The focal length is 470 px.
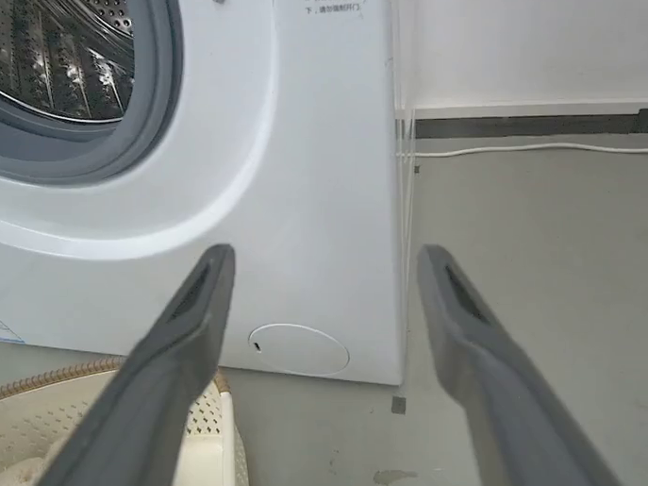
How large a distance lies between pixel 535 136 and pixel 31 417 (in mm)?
891

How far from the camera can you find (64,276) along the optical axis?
49.2 cm

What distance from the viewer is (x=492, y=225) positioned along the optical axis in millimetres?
741

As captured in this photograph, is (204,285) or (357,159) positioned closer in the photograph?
(204,285)

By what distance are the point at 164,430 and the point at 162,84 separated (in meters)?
0.30

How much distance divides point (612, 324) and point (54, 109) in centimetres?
70.4

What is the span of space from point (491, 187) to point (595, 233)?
177 millimetres

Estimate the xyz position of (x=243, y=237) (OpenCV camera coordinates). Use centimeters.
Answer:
(-6.9, -0.5, 39.1)

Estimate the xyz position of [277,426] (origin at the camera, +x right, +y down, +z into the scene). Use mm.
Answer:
(-57, 220, 558)

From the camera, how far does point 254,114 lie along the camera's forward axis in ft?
1.05

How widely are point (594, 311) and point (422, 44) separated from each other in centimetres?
50.5

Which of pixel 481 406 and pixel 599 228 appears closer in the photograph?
pixel 481 406

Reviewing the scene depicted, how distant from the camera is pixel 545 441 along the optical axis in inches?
2.61

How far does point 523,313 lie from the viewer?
2.051ft

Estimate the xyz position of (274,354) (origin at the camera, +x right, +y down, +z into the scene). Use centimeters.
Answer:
(-5.8, 12.8, 53.8)

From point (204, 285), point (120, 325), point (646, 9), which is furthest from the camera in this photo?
point (646, 9)

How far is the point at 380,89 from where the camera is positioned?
27.4cm

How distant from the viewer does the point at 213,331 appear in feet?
0.29

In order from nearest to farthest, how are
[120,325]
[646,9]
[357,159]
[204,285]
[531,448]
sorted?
1. [531,448]
2. [204,285]
3. [357,159]
4. [120,325]
5. [646,9]

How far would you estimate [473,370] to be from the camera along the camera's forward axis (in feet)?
0.27

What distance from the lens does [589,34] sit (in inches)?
28.60

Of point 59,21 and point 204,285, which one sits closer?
point 204,285

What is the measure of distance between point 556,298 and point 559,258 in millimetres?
75
